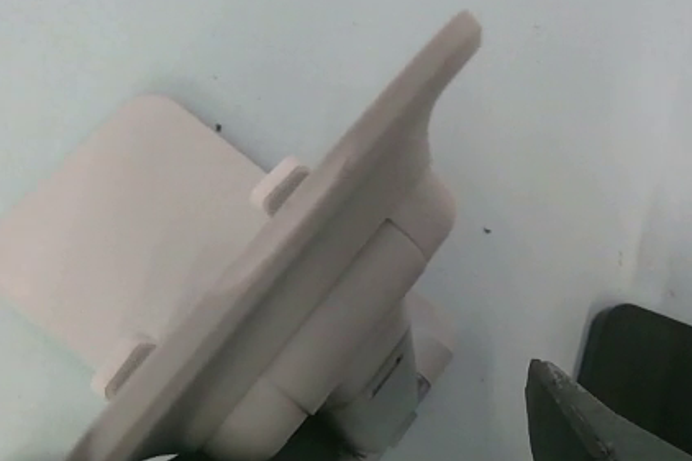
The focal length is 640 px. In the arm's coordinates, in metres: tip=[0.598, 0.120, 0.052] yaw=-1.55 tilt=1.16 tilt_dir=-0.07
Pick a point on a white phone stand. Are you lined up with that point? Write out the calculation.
White phone stand: pixel (236, 301)
Going straight down, the gripper lands at: (415, 387)
Gap right in the image ≈ -0.037 m
Gap up in the image ≈ -0.004 m
Image right, in the arm's axes = (cos(yaw), sin(yaw)) = (cos(-1.55), sin(-1.55)) = (0.021, -1.000)
Image up, in the arm's axes = (-sin(yaw), cos(yaw)) = (1.000, 0.021)
Move = gap right × image right + gap up × image up = -0.037 × (0.021, -1.000) + (-0.004) × (1.000, 0.021) = (-0.005, 0.037) m
Goal = tip + move = (0.598, 0.120) + (-0.005, 0.037) = (0.593, 0.157) m
Length of the move = √((-0.005)² + 0.037²) = 0.037 m
Lined up (within 0.02 m)? 0.037 ≥ 0.02, so no
